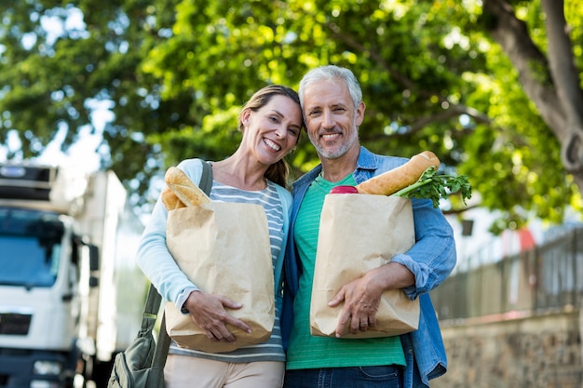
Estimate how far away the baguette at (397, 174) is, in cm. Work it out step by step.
Edge pixels: (358, 193), (435, 154)
Actual span ~ 30.6 cm
Span in the image = sqrt((435 - 358)**2 + (193 - 154)**2) = 86 px
Focal length ~ 990 px
Depth = focal length * actual span / span in the image = 990 * 30.6 / 86 = 352.3 cm
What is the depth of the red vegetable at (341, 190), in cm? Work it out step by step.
Edge pixels: (329, 191), (358, 191)
Actual span ~ 10.2 cm
Span in the image = 358 - 329 = 29 px
Depth = focal length * actual span / span in the image = 990 * 10.2 / 29 = 348.2 cm
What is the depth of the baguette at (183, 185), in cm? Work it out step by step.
Edge pixels: (162, 200), (209, 200)
Actual span ~ 16.7 cm
Span in the image = 209 - 162 = 47 px
Depth = focal length * actual span / span in the image = 990 * 16.7 / 47 = 351.8 cm
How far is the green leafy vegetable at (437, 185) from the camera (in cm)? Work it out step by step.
Edge pixels: (392, 194), (471, 193)
Actual span ~ 27.9 cm
Span in the image = sqrt((471 - 392)**2 + (194 - 193)**2) = 79 px
Depth = focal length * actual span / span in the image = 990 * 27.9 / 79 = 349.6 cm
